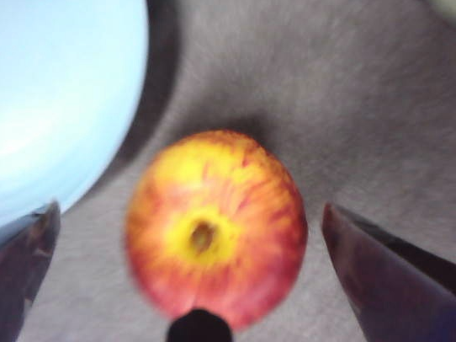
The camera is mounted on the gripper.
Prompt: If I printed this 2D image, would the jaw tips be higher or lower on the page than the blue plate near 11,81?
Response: The jaw tips are lower in the 2D image.

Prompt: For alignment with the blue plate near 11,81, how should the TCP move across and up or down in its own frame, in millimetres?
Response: Shift 91 mm left and 30 mm up.

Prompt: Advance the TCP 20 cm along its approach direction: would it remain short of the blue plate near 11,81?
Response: No.

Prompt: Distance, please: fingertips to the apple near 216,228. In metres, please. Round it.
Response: I estimate 0.01 m.

